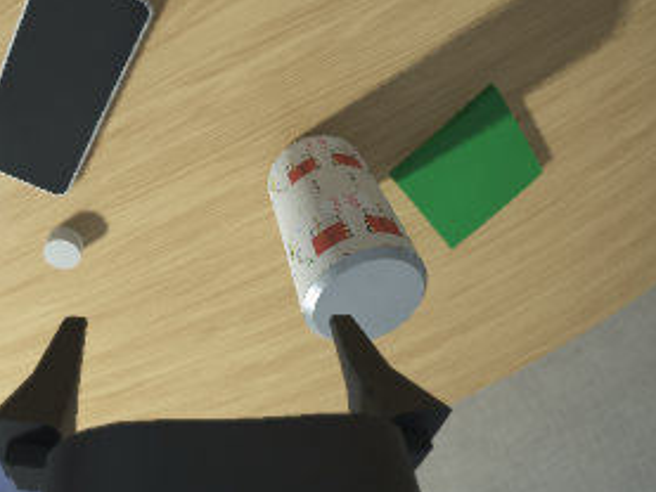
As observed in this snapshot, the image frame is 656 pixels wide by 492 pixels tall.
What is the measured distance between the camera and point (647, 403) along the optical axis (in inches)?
19.77

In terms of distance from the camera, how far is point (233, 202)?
1.147 ft

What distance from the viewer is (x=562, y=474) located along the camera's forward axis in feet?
1.621

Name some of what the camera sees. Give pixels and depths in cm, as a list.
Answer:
- phone [60, 74]: 25.5 cm
- tile [470, 169]: 37.6 cm
- can [344, 240]: 25.1 cm
- cap [62, 247]: 32.1 cm

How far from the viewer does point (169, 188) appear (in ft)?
1.082

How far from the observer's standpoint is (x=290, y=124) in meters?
0.324

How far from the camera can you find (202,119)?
306 mm
